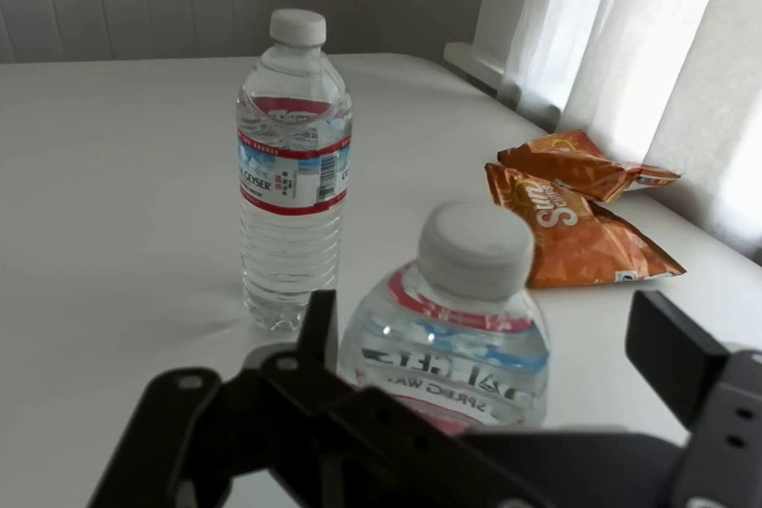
farther target (the orange bag at (x=591, y=247), the label at (x=294, y=181)) = the orange bag
length estimate for the bottle at (x=294, y=101) = 7.2 in
the bottle at (x=294, y=101) grip opening = 2.4 in
